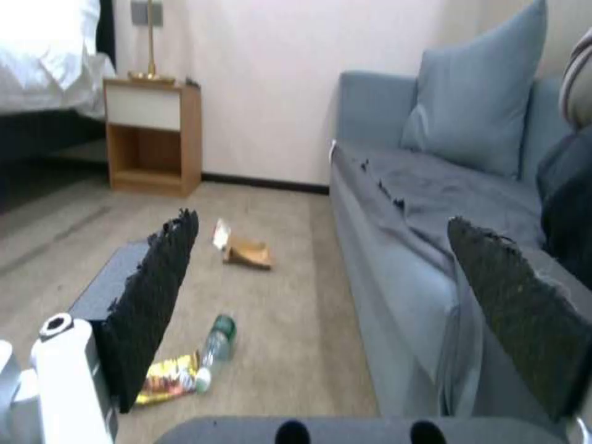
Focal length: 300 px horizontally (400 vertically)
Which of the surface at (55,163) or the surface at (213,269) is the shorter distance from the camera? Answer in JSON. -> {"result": "surface at (213,269)"}
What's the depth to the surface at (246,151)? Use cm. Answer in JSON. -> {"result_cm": 189}
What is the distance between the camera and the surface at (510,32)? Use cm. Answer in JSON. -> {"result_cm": 110}
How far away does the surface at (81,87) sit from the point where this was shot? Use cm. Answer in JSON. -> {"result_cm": 129}
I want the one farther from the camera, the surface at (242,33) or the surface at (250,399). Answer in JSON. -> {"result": "surface at (242,33)"}
